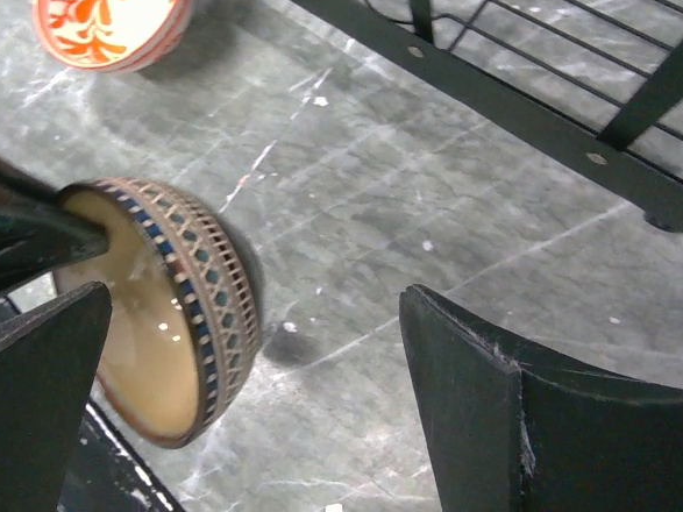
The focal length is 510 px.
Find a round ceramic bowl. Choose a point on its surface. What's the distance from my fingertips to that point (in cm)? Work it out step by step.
Where the fingertips would meet: pixel (253, 294), depth ≈ 14.9 cm
Round ceramic bowl: pixel (176, 268), depth ≈ 16.2 cm
Forward = object depth − fingertip depth = 16.2 − 14.9 = 1.3 cm
Right of the fingertips ≈ -2.5 cm
Down from the fingertips ≈ -0.7 cm
Total distance = √(forward² + right² + down²) = √(1.3² + (-2.5)² + (-0.7)²) = 2.9 cm
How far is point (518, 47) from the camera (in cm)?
28.4
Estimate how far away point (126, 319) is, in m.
0.24
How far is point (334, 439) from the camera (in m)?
0.29
